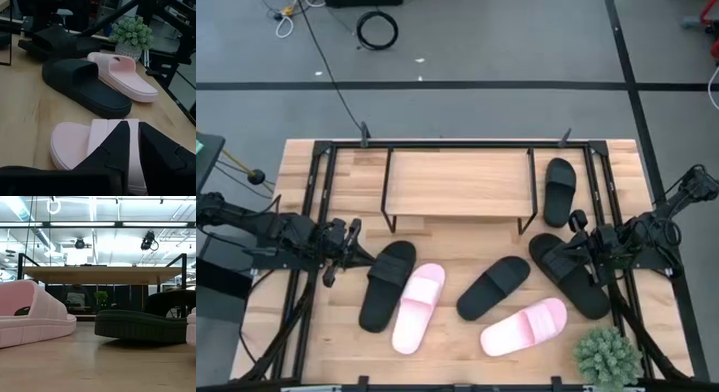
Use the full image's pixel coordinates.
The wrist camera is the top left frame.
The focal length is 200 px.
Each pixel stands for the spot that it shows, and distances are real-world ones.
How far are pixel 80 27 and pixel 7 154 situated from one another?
2010mm

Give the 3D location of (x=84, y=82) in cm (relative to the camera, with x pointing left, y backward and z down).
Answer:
(2.8, -42.7, -3.4)

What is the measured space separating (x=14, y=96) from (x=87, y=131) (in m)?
0.171

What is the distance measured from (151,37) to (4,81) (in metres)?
0.466

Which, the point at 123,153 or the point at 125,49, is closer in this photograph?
the point at 123,153

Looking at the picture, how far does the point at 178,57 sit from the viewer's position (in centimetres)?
85.8

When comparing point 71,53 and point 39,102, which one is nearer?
point 39,102

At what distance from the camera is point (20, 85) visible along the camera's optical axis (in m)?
0.425

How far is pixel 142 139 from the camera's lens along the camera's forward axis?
91mm

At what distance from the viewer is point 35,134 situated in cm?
31.5

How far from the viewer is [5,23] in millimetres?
718

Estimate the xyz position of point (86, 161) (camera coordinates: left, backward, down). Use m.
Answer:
(0.004, -0.064, 0.021)

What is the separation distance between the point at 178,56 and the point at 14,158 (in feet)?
2.625

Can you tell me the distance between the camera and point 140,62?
2.415 ft

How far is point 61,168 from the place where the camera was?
25.8cm

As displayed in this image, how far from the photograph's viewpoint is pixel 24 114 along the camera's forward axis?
0.351m

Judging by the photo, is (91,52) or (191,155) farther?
(91,52)
